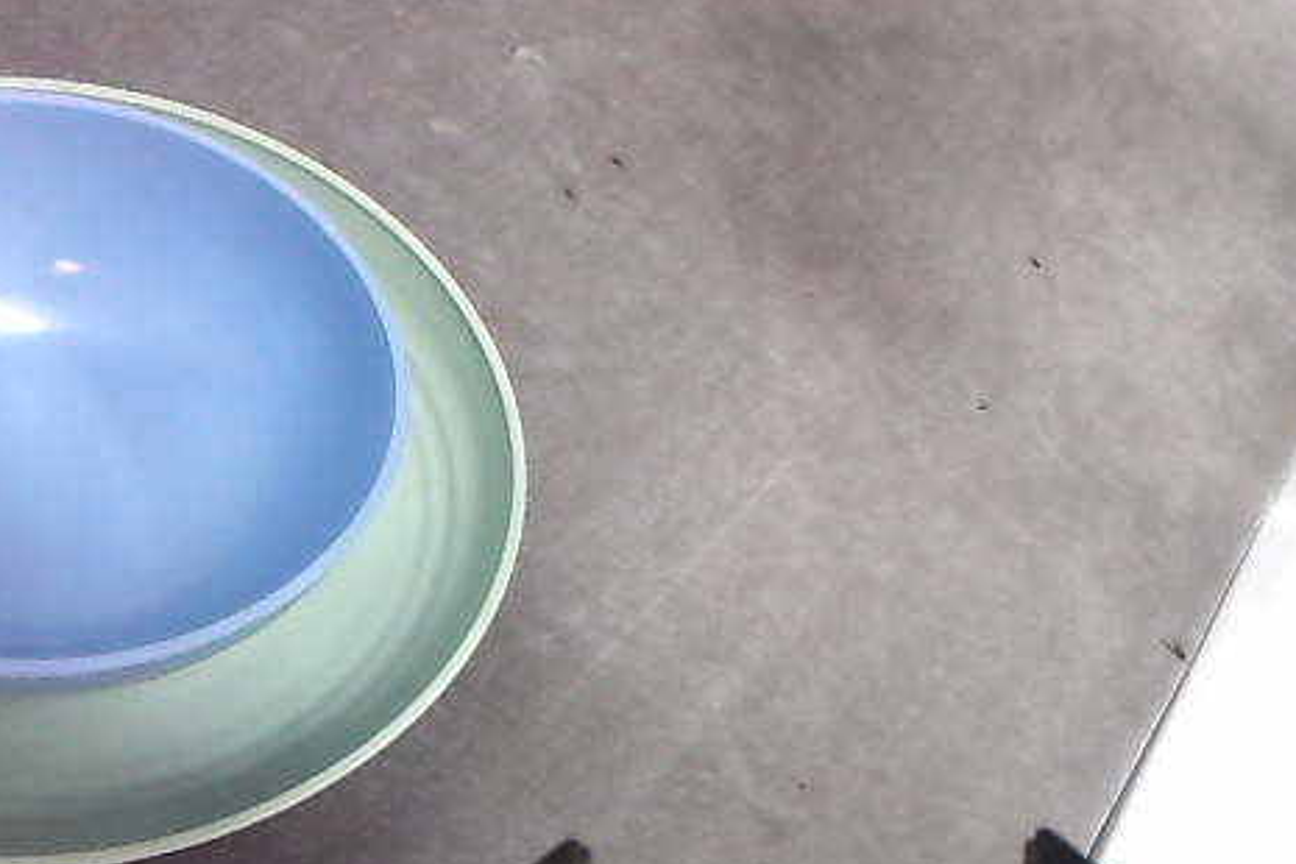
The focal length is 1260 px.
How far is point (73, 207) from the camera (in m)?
0.28
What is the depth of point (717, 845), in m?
0.33
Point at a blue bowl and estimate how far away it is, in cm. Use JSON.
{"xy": [151, 358], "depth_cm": 30.0}
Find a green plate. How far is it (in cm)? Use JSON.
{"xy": [45, 778], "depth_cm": 25.8}
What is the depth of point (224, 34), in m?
0.37
